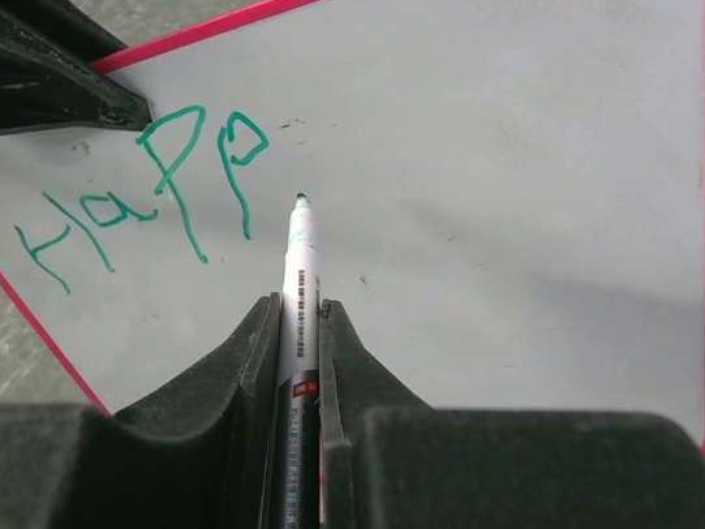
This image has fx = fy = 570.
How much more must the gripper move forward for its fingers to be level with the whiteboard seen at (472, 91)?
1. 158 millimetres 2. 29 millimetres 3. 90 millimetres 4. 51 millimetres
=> 3.
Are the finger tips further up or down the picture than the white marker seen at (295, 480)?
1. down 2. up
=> 2.
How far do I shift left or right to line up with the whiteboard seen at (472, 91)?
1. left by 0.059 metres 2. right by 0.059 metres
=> 2.
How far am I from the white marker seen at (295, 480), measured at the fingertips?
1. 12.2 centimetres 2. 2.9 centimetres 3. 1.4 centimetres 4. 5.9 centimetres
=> 4.
